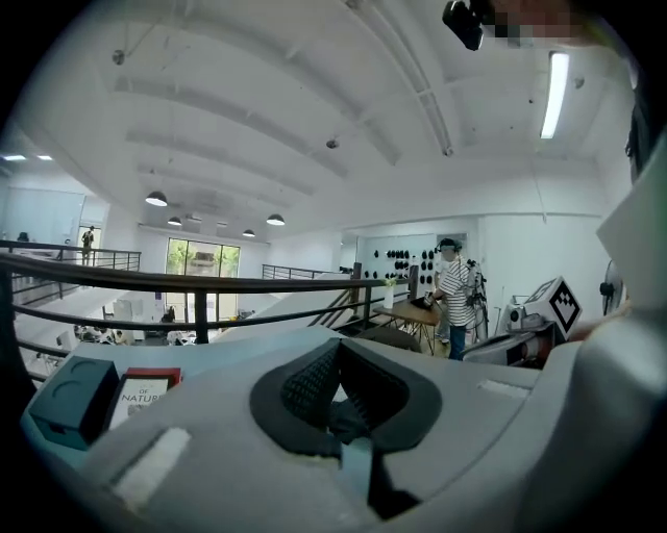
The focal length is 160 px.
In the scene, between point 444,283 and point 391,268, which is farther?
point 391,268

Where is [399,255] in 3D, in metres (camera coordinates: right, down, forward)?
(2.140, -0.279, 5.022)

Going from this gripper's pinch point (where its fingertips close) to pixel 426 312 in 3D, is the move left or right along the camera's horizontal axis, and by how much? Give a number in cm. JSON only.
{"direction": "right", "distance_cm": 94.8}

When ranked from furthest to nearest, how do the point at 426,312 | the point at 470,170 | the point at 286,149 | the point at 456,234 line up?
the point at 456,234 → the point at 286,149 → the point at 470,170 → the point at 426,312

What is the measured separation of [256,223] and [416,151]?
6.677 metres

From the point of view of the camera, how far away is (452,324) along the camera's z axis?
1.451m

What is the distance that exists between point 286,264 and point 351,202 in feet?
11.978

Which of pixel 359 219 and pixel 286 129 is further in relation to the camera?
pixel 359 219

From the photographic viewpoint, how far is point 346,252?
19.521 ft

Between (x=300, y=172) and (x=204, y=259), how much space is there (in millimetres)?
5807

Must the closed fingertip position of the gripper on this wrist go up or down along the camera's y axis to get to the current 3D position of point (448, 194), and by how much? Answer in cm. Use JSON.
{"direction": "up", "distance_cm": 137.6}

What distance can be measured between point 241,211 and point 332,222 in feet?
14.149

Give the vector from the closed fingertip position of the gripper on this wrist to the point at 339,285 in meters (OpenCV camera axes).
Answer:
(0.022, 0.117, 1.103)

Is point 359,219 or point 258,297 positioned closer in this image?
point 359,219

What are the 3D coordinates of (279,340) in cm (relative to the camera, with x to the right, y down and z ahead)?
(-26.8, 37.3, 69.3)

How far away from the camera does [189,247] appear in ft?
17.827

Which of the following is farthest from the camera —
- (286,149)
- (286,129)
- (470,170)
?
(286,149)

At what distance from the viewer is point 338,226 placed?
4346 mm

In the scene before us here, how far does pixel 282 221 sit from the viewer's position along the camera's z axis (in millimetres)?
4253

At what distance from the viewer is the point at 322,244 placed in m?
4.966

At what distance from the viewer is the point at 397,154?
9.672 feet

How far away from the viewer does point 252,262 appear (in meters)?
6.765

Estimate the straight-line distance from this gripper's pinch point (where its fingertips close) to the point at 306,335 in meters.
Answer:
0.776

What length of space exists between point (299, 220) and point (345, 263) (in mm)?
2391

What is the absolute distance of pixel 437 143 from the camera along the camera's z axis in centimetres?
212.2

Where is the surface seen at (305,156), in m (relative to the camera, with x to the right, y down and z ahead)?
(-0.718, -2.620, 3.368)

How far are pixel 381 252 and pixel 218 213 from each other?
6.724 metres
